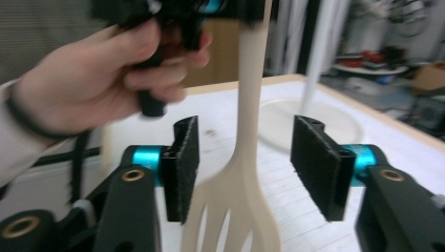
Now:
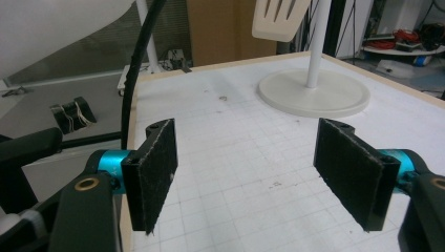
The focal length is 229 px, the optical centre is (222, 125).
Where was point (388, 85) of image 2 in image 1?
[377, 118]
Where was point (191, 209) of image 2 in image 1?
out of view
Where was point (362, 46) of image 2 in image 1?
[333, 64]
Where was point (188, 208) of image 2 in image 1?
out of view
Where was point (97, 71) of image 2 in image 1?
hidden
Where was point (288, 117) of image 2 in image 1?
[284, 158]
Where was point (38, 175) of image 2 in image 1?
out of view
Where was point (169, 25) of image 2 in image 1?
hidden
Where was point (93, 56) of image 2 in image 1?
hidden
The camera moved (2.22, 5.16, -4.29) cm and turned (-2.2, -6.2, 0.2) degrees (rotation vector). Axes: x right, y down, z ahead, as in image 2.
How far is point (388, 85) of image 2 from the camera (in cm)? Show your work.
Same point in image 1: (377, 118)
Lens distortion: small
Corrected for the turn = (377, 118) rotated by (2.2, 6.2, -0.2) degrees = (416, 108)
Parallax in x = 416 - 388 = 28 px
Pixels from centre = 416 - 222 = 194 px
Depth = (focal length × move right - pixels from centre × move ahead) / parallax = (229 × 2.22 - 194 × (-4.29)) / 28 = (508.38 - (-832.26)) / 28 = 1340.64 / 28 = 47.9 cm
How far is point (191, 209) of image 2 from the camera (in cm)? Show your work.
Same point in image 1: out of view, so can't triangulate
Depth ≈ 24.0 cm
